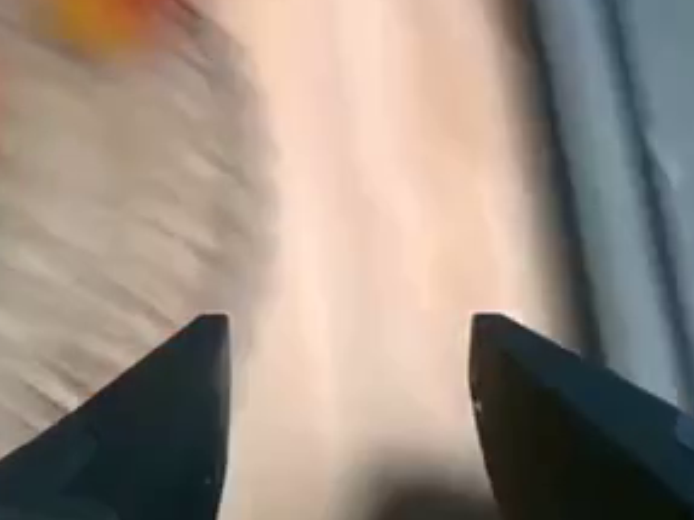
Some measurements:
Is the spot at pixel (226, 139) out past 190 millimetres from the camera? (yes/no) Yes.
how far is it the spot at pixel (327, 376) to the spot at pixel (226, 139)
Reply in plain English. Going straight from the spot at pixel (327, 376) to the spot at pixel (226, 139) covers 119 millimetres.
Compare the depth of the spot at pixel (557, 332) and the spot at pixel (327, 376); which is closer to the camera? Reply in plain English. Between the spot at pixel (557, 332) and the spot at pixel (327, 376), the one more in the foreground is the spot at pixel (327, 376).
